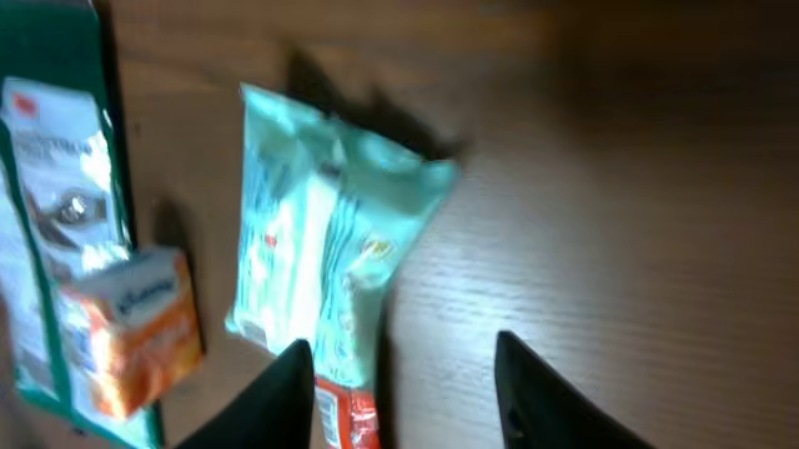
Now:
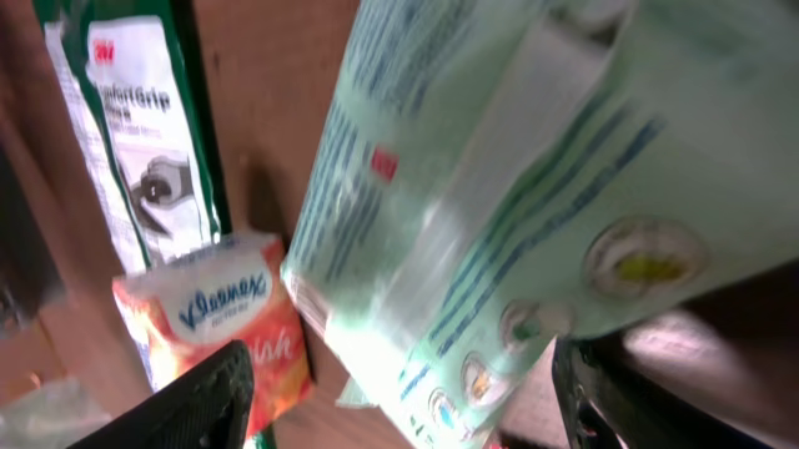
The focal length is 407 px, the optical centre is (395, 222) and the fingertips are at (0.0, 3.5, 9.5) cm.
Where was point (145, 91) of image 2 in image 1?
[70, 143]
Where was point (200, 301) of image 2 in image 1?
[130, 296]
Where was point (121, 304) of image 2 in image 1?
[69, 300]
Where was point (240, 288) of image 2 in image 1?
[158, 287]
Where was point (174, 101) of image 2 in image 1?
[97, 154]
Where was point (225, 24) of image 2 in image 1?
[149, 106]
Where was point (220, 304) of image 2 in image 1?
[144, 298]
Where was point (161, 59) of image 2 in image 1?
[90, 123]
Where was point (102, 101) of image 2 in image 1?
[13, 139]
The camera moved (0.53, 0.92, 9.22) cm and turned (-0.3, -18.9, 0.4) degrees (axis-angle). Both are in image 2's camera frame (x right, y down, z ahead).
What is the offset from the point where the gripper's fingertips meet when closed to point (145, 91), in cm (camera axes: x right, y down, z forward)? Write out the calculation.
Same point in image 1: (70, 143)
Lens distortion: small
With the camera's turn undone = (70, 143) rotated by (0.3, 18.9, -0.4) degrees = (249, 156)
Disparity in x = 249 - 145 = 104 px
Pixels from centre = 249 - 395 = -146 px
Depth = (focal length * move right - pixels from centre * move ahead) / disparity = (407 * 0.53 - (-146) * 9.22) / 104 = (215.71 - (-1346.12)) / 104 = 1561.83 / 104 = 15.0 cm
Right of the camera = (x - centre x) * depth / focal length = (145 - 395) * 15.0 / 407 = -9.2 cm
Down from the camera = (y - centre y) * depth / focal length = (91 - 222) * 15.0 / 407 = -4.8 cm
From the fingertips = (right, down, depth) - fingertips = (-9.2, -4.8, 15.0) - (0.0, 3.5, 9.5) = (-9.2, -8.3, 5.5) cm
Between the fingers? no
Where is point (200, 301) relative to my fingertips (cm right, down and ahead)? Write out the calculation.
Same point in image 1: (130, 296)
Lens distortion: small
With the camera's turn undone = (130, 296) rotated by (0.3, 18.9, -0.4) degrees = (293, 285)
Disparity in x = 293 - 200 = 93 px
Pixels from centre = 293 - 395 = -102 px
Depth = (focal length * move right - pixels from centre * move ahead) / disparity = (407 * 0.53 - (-102) * 9.22) / 93 = (215.71 - (-940.44)) / 93 = 1156.15 / 93 = 12.4 cm
Right of the camera = (x - centre x) * depth / focal length = (200 - 395) * 12.4 / 407 = -5.9 cm
Down from the camera = (y - centre y) * depth / focal length = (301 - 222) * 12.4 / 407 = 2.4 cm
From the fingertips = (right, down, depth) - fingertips = (-5.9, 2.4, 12.4) - (0.0, 3.5, 9.5) = (-5.9, -1.1, 2.9) cm
Between the fingers? no
